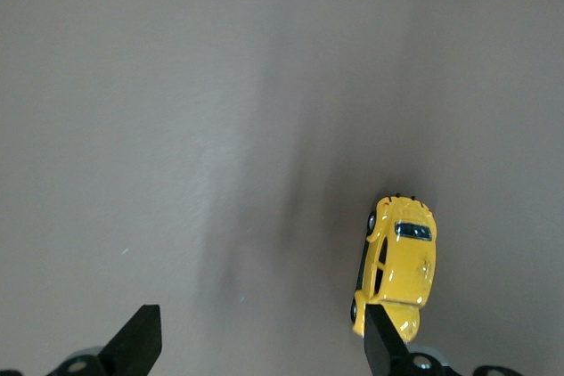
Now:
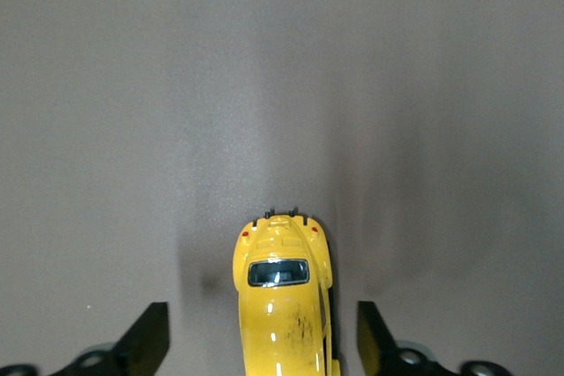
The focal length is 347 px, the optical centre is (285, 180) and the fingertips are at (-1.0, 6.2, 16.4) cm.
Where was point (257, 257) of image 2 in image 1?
[401, 218]
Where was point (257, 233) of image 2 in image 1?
[395, 205]
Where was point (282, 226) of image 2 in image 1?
[411, 204]
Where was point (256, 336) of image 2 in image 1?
[397, 266]
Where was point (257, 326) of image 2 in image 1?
[400, 259]
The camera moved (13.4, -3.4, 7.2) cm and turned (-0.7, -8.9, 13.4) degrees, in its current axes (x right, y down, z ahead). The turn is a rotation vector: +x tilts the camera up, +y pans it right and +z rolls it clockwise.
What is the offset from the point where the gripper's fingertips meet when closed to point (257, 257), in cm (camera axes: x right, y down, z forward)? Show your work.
In image 1: (401, 218)
Lens distortion: small
With the camera's turn undone = (401, 218) rotated by (0.7, 8.9, -13.4) degrees = (470, 180)
Shift in x = 470 - 257 = 213 px
Pixels from centre = 470 - 285 = 185 px
Depth = (focal length * move right - pixels from centre * move ahead) / shift = (347 * 13.4 - 185 * 7.2) / 213 = (4649.8 - 1332) / 213 = 3317.8 / 213 = 15.6 cm
Right of the camera = (x - centre x) * depth / focal length = (257 - 285) * 15.6 / 347 = -1.3 cm
Down from the camera = (y - centre y) * depth / focal length = (257 - 180) * 15.6 / 347 = 3.5 cm
From the fingertips = (right, down, depth) - fingertips = (-1.3, 3.5, 15.6) - (-1.0, 6.2, 16.4) = (-0.3, -2.7, -0.8) cm
If I closed now, would that point be between the fingertips? no
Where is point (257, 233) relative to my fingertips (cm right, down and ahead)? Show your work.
In image 1: (395, 205)
Lens distortion: small
With the camera's turn undone = (395, 205) rotated by (0.7, 8.9, -13.4) degrees = (460, 168)
Shift in x = 460 - 257 = 203 px
Pixels from centre = 460 - 285 = 175 px
Depth = (focal length * move right - pixels from centre * move ahead) / shift = (347 * 13.4 - 175 * 7.2) / 203 = (4649.8 - 1260) / 203 = 3389.8 / 203 = 16.7 cm
Right of the camera = (x - centre x) * depth / focal length = (257 - 285) * 16.7 / 347 = -1.3 cm
Down from the camera = (y - centre y) * depth / focal length = (233 - 180) * 16.7 / 347 = 2.6 cm
From the fingertips = (right, down, depth) - fingertips = (-1.3, 2.6, 16.7) - (-1.0, 6.2, 16.4) = (-0.3, -3.6, 0.3) cm
If I closed now, would that point be between the fingertips? no
